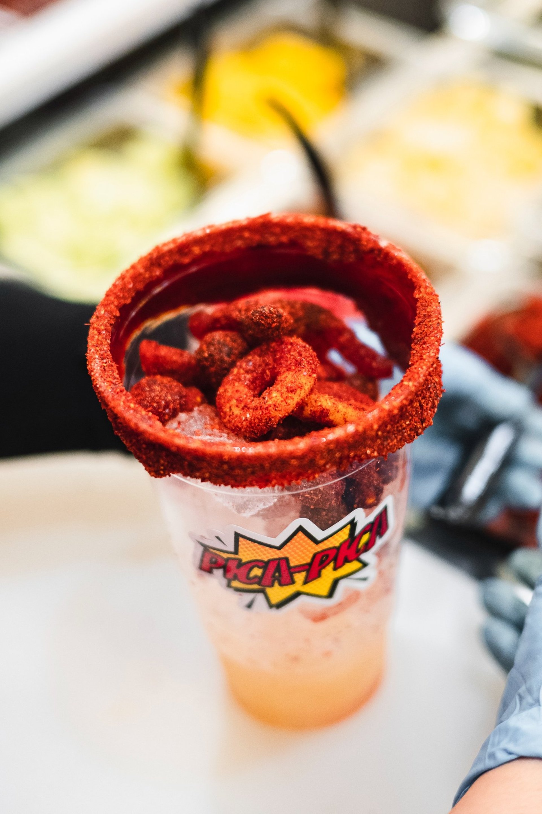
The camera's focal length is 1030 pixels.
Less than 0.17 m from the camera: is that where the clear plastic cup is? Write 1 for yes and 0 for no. 0
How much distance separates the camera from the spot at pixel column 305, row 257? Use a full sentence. The spot at pixel column 305, row 257 appears at a camera distance of 0.372 m.
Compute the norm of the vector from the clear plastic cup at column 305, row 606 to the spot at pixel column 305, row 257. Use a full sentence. The distance of the clear plastic cup at column 305, row 606 from the spot at pixel column 305, row 257 is about 0.124 m.
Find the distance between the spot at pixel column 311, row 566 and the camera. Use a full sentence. The depth of the spot at pixel column 311, row 566 is 0.349 m.
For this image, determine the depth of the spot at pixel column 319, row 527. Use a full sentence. The distance between the lens and the spot at pixel column 319, row 527 is 0.340 m.
